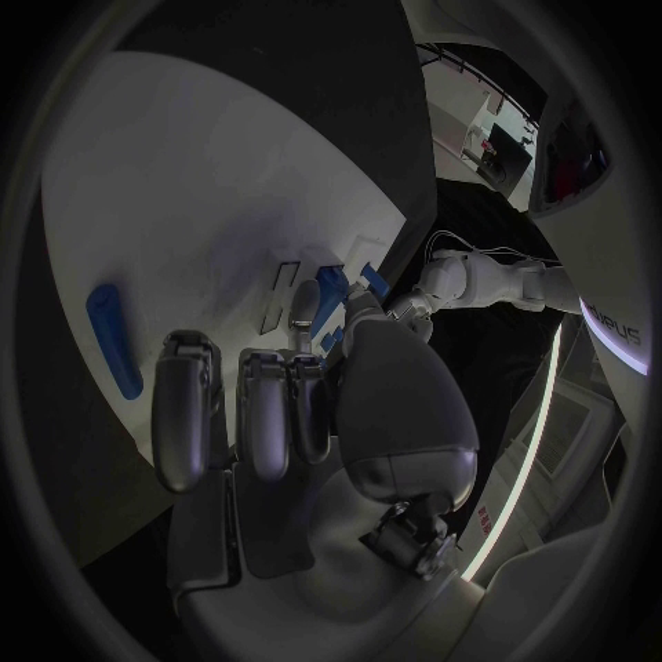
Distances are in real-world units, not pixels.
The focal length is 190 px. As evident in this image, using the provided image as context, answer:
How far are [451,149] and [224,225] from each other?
1.74 m

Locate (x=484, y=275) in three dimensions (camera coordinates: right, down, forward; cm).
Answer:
(36.4, -10.0, 32.6)

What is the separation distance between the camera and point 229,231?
81 mm

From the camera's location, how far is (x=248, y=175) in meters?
0.07

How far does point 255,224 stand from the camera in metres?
0.09

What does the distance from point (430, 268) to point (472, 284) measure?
119 mm

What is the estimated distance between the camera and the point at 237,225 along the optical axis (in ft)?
0.27

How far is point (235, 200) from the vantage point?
0.241ft

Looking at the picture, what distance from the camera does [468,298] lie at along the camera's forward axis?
349 mm

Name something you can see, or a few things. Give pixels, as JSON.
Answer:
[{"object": "cylinder", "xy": [113, 338]}]

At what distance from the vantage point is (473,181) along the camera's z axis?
0.97 m

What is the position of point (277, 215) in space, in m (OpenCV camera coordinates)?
(-0.028, -0.053, 0.099)

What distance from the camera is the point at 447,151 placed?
39.54 inches
